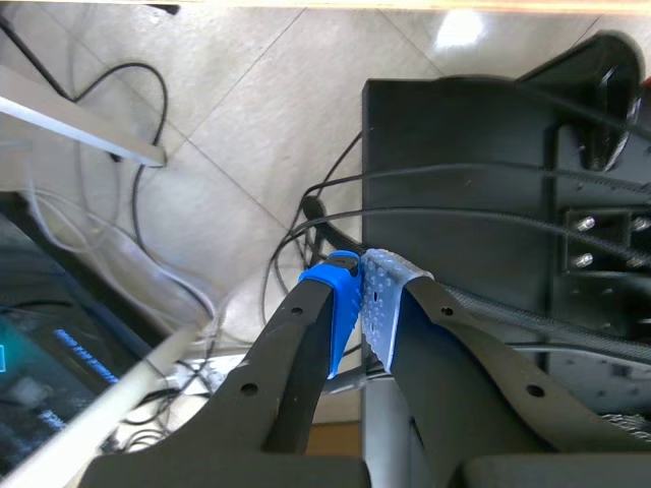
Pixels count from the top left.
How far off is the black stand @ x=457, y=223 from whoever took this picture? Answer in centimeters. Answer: Approximately 34.4cm.
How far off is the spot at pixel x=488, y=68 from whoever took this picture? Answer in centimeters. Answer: Approximately 82.2cm.
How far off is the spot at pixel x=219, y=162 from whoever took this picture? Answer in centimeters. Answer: Approximately 82.1cm.
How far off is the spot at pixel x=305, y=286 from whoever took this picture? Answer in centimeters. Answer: Approximately 10.1cm.
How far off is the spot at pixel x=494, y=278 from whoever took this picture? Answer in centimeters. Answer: Approximately 35.1cm.
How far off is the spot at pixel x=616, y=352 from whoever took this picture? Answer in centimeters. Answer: Approximately 29.9cm.
